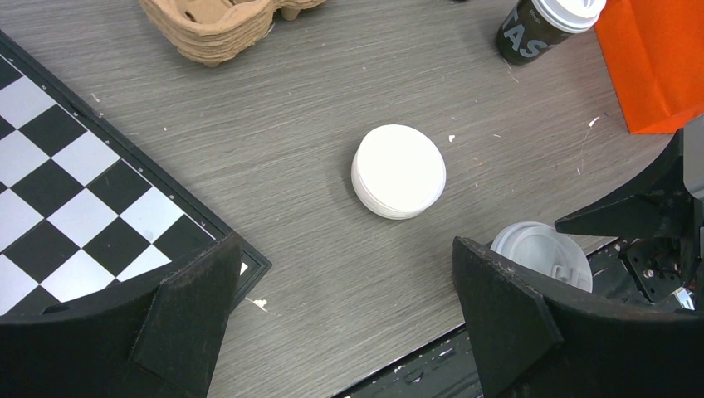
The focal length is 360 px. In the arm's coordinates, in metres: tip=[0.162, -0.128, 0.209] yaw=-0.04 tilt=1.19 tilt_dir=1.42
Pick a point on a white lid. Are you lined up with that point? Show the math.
White lid: at (399, 162)
Going straight down, the gripper lands at: (292, 282)
Gap right in the picture ≈ 0.093 m
Gap up in the picture ≈ 0.113 m
Picture right, in the arm's axes = (cos(yaw), sin(yaw)) = (cos(-0.04), sin(-0.04)) = (0.999, -0.040)
Picture up, in the arm's axes = (-sin(yaw), cos(yaw)) = (0.040, 0.999)
Move = gap right · picture right + gap up · picture up = 0.093 · (0.999, -0.040) + 0.113 · (0.040, 0.999) = (0.097, 0.109) m
Target = tip + move = (0.162, -0.128) + (0.097, 0.109) = (0.259, -0.019) m
Length of the move = √(0.097² + 0.109²) = 0.146 m
Lined up (within 0.02 m)? 0.146 ≥ 0.02, so no
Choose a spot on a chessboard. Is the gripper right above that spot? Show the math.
Chessboard: at (101, 219)
Going straight down, the gripper lands at: (292, 282)
Gap right in the picture ≈ -0.159 m
Gap up in the picture ≈ 0.045 m
Picture right, in the arm's axes = (cos(yaw), sin(yaw)) = (cos(-0.04), sin(-0.04)) = (0.999, -0.040)
Picture up, in the arm's axes = (-sin(yaw), cos(yaw)) = (0.040, 0.999)
Move = gap right · picture right + gap up · picture up = -0.159 · (0.999, -0.040) + 0.045 · (0.040, 0.999) = (-0.157, 0.051) m
Target = tip + move = (0.162, -0.128) + (-0.157, 0.051) = (0.005, -0.077) m
Length of the move = √((-0.157)² + 0.051²) = 0.165 m
Lined up (within 0.02 m)? 0.165 ≥ 0.02, so no
